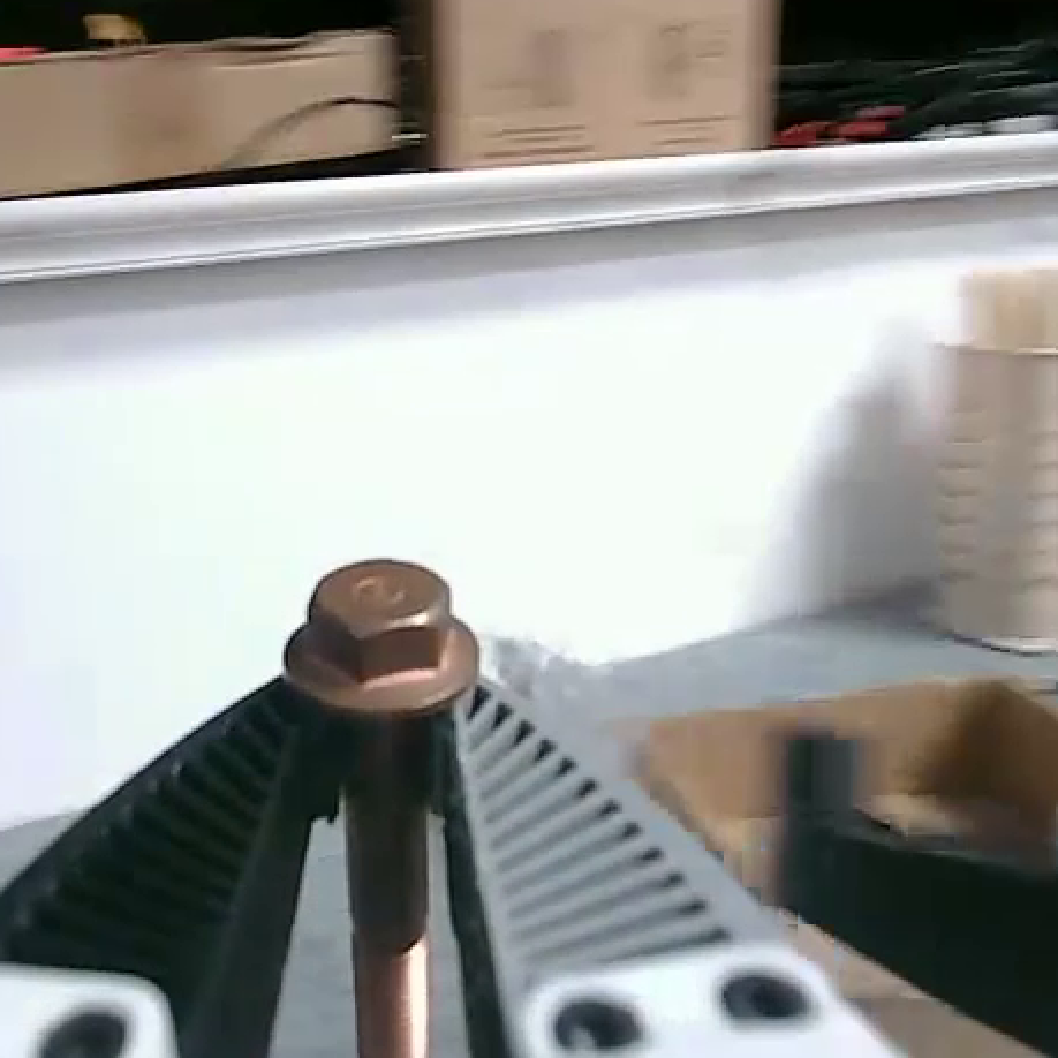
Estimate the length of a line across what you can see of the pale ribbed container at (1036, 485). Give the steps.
Real size ≈ 21.4 cm
Edges: (1031, 270), (1031, 651)
Size in pixels = 651 - 270 = 381 px
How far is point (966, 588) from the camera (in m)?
0.569
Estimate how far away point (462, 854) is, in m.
0.098
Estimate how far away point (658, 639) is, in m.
0.595
